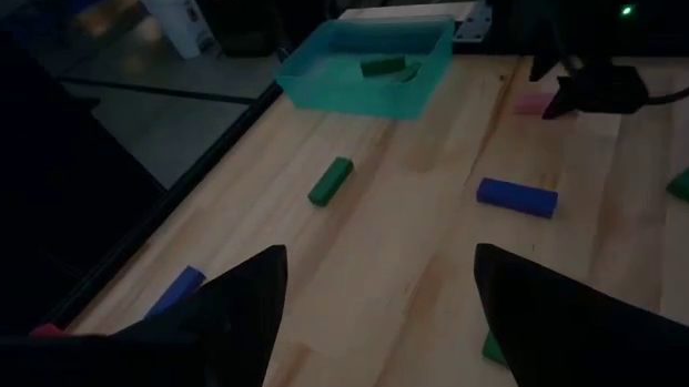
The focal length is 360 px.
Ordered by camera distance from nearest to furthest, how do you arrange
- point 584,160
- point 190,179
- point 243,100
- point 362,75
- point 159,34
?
1. point 584,160
2. point 190,179
3. point 362,75
4. point 243,100
5. point 159,34

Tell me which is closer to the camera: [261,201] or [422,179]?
[422,179]

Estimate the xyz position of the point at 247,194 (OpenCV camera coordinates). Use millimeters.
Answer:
(-140, 2, 525)

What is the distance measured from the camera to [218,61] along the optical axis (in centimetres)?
300.7

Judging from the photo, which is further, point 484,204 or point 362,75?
point 362,75

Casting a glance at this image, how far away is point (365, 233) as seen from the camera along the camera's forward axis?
418 mm

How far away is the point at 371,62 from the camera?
2.032 ft

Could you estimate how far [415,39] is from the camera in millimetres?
608

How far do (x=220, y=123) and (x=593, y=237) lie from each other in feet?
7.57

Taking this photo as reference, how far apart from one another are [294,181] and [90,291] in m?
0.31

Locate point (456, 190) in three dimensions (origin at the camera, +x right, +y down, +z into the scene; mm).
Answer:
(133, -4, 423)

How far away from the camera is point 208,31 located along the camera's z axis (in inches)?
127.62

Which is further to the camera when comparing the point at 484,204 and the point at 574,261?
the point at 484,204

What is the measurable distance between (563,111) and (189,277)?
1.537ft

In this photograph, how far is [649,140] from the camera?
1.285 feet

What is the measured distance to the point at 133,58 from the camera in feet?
12.03

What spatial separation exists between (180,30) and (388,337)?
3437mm

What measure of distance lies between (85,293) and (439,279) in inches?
17.87

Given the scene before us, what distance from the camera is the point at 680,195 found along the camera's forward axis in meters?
0.34

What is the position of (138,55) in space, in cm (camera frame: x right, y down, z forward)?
(-210.2, -140.1, 367.1)

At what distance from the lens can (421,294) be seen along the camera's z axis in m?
0.35

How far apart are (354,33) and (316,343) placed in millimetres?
547

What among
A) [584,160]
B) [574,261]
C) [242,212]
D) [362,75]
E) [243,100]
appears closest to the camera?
[574,261]
